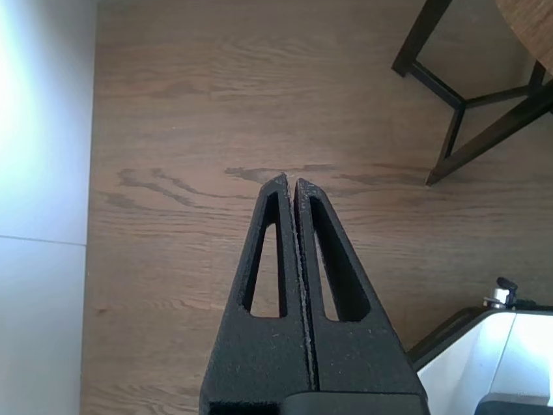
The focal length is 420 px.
<question>What's the depth to point <95, 329>?
a. 44.5 cm
b. 76.2 cm
c. 130.6 cm</question>
<answer>b.</answer>
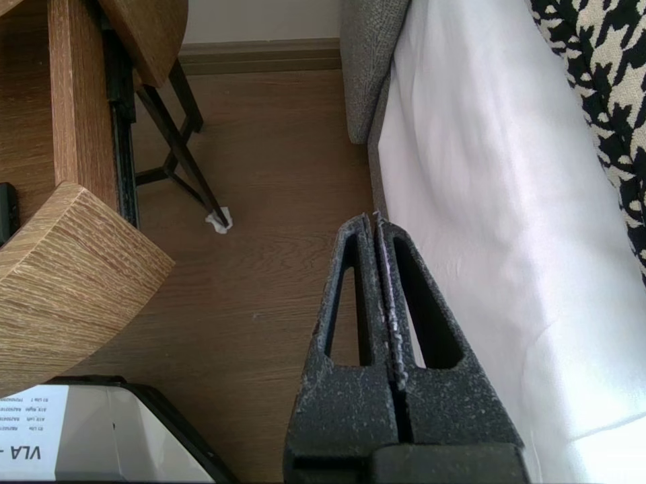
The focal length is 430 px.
<question>What's the depth to point <248, 277>?
a. 76.0 cm
b. 49.0 cm</question>
<answer>a.</answer>
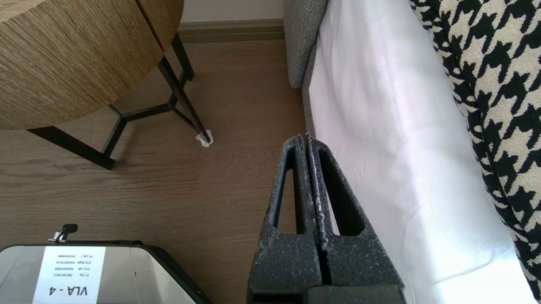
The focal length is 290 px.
<question>What's the depth to the bed seen at <381, 126>?
a. 10.9 cm
b. 5.8 cm
c. 20.5 cm</question>
<answer>c.</answer>
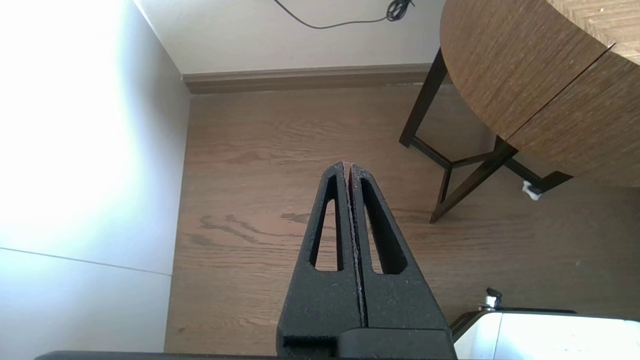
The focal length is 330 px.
<question>What's the depth to the table seen at <540, 75>?
a. 30.1 cm
b. 53.0 cm
c. 93.2 cm</question>
<answer>a.</answer>
